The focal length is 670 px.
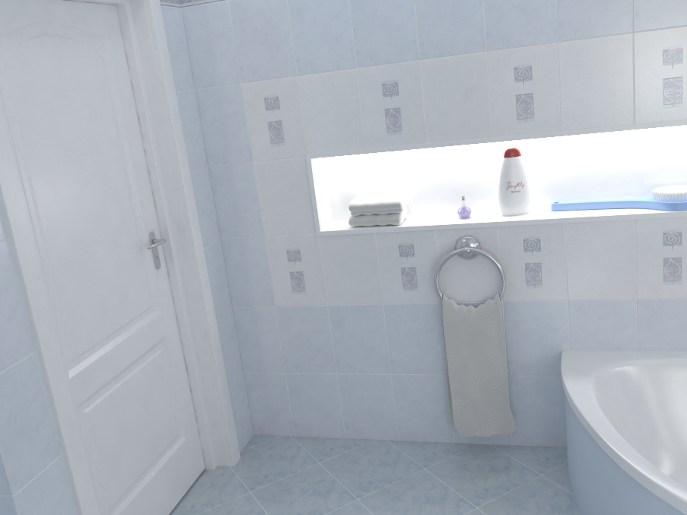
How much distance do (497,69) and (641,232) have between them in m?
0.83

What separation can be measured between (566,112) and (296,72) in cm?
107

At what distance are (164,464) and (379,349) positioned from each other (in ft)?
3.34

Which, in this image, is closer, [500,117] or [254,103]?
[500,117]

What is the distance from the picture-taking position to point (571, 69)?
2.46m

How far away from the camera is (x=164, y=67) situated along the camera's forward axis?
102 inches

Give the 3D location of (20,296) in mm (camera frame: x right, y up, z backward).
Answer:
(-899, -109, -1859)

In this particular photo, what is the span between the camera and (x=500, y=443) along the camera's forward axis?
297 centimetres

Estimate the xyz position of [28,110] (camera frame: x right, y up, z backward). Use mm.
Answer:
(-983, 457, -2071)

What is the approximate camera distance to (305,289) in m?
3.01

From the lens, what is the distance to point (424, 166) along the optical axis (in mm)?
2900

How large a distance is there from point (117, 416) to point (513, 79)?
75.8 inches

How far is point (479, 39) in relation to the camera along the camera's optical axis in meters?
2.52

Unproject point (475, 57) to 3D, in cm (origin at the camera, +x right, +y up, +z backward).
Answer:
(50, 76, -254)

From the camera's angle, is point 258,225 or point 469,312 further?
point 258,225

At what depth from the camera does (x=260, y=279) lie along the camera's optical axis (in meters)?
3.05

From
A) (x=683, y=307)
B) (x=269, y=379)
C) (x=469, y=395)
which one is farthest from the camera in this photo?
(x=269, y=379)

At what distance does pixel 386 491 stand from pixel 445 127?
148 centimetres

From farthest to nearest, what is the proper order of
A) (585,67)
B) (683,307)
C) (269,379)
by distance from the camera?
(269,379) → (683,307) → (585,67)

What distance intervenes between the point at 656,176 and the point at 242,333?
191 cm

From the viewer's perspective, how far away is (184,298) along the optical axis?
285 centimetres

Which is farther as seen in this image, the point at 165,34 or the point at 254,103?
the point at 254,103

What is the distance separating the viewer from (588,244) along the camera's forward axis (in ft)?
8.63
